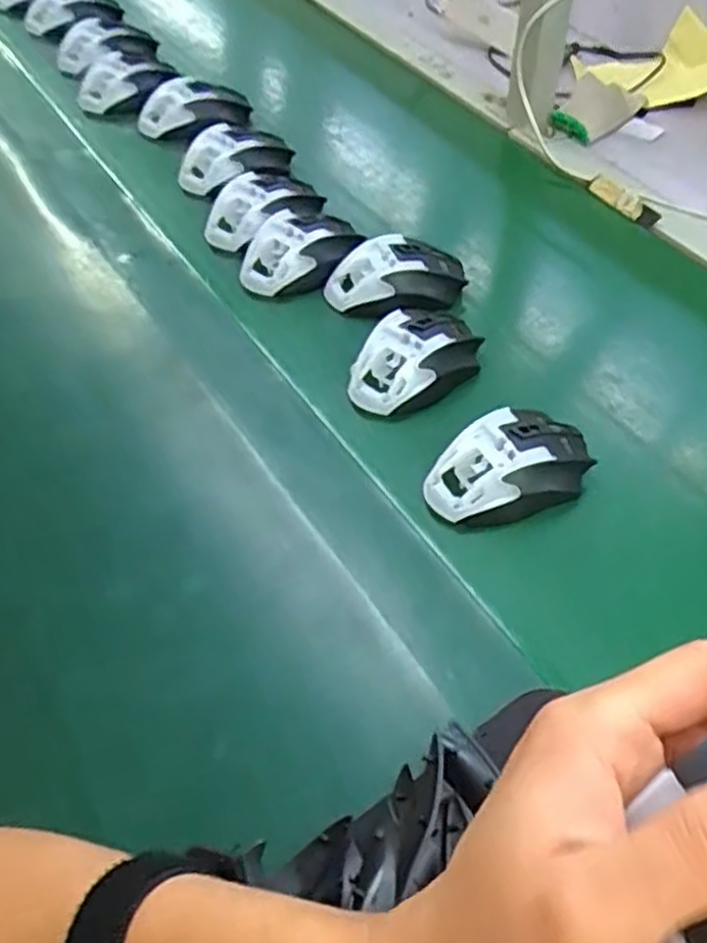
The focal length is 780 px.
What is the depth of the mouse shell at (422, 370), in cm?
57.2
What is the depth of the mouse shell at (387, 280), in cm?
63.9
